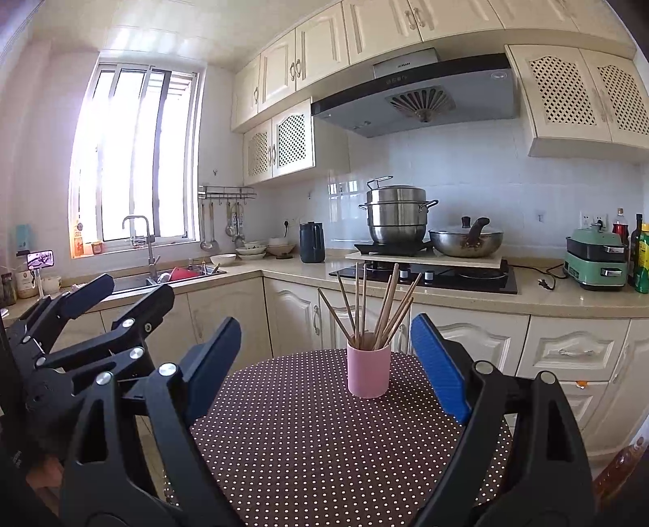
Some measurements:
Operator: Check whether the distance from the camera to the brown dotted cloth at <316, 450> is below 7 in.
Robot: No.
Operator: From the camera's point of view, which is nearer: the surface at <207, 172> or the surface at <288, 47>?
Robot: The surface at <288, 47>.
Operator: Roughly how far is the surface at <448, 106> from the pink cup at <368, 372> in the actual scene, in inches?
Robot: 40 in.
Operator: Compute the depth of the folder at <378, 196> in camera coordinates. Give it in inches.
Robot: Not visible.
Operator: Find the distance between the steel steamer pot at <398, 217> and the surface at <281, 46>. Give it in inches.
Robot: 49 in.
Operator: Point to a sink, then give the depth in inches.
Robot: <133, 281>, 41 in
